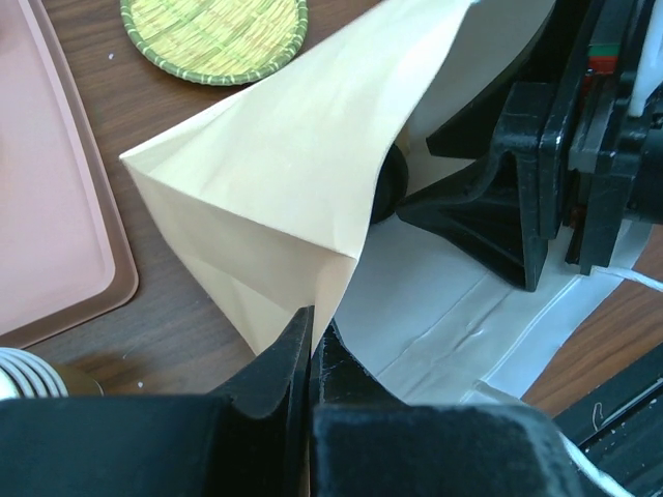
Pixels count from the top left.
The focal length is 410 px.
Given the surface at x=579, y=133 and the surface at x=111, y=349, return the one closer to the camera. The surface at x=579, y=133.
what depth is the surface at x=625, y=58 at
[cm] 10.9 centimetres.
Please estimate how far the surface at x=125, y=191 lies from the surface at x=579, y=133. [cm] 35.7 centimetres.
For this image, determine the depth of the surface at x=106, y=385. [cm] 31.6 centimetres.
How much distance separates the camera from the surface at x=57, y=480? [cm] 3.0 centimetres.
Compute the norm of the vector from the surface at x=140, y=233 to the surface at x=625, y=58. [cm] 35.0 centimetres.
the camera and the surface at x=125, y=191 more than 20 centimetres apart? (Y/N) Y.
